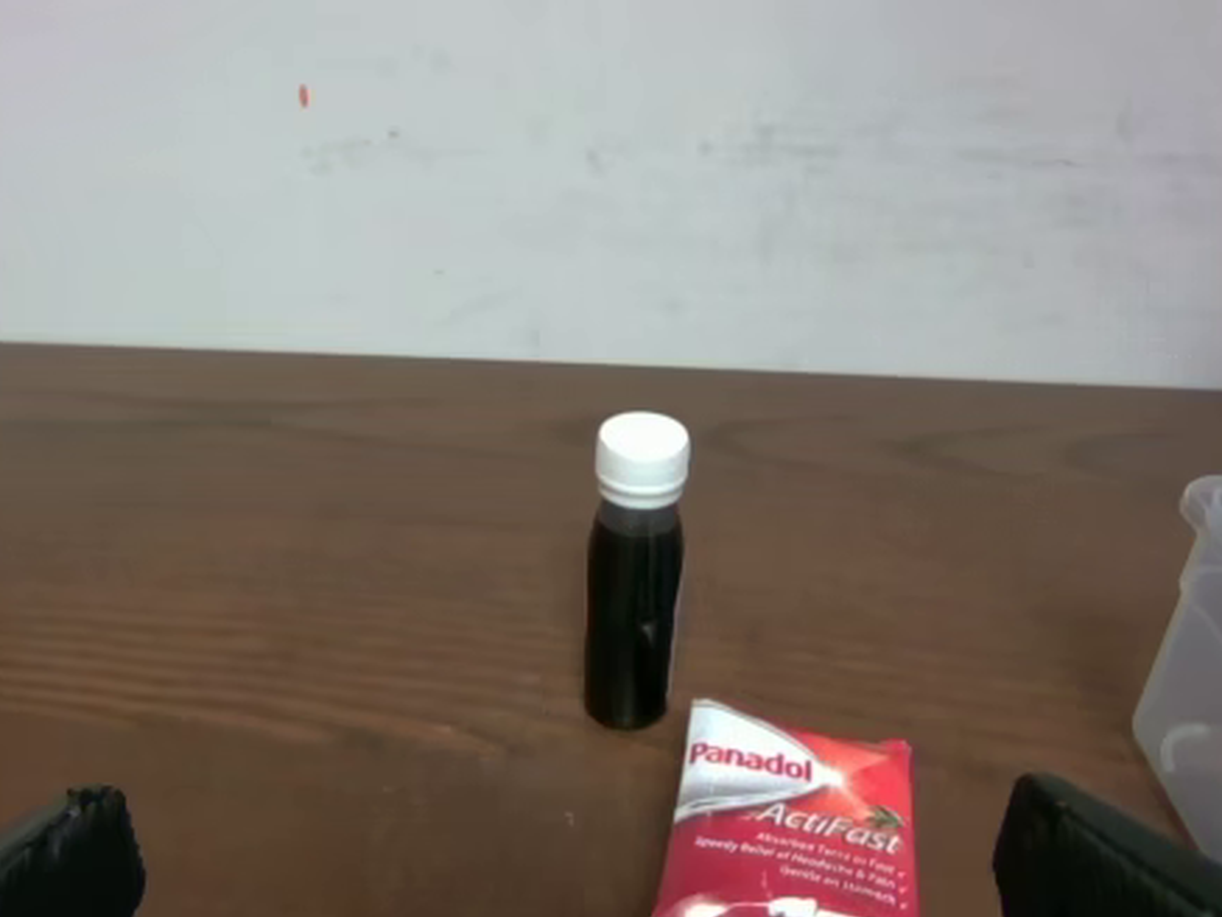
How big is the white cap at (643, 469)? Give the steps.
True size: about 3.2 cm
Edges: (643, 412), (643, 507)
Size in the image = 507 - 412 = 95 px
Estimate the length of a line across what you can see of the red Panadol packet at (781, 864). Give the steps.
True size: about 6.6 cm
Edges: (668, 842), (915, 890)
Size in the image = sqrt((915 - 668)^2 + (890 - 842)^2) = 252 px
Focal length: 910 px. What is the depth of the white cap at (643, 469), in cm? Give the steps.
Distance from the camera = focal length * true size / size in the image = 910 * 3.2 / 95 = 30.7 cm
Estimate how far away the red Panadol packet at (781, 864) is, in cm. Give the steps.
Distance from the camera = focal length * true size / size in the image = 910 * 6.6 / 252 = 23.8 cm
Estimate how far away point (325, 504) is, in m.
0.47
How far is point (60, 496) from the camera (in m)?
0.47
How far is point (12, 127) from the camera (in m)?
0.57
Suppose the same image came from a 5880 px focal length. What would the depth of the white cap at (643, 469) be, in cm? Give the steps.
Distance from the camera = focal length * true size / size in the image = 5880 * 3.2 / 95 = 198.1 cm
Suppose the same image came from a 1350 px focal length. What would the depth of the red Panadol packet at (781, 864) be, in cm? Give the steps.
Distance from the camera = focal length * true size / size in the image = 1350 * 6.6 / 252 = 35.4 cm
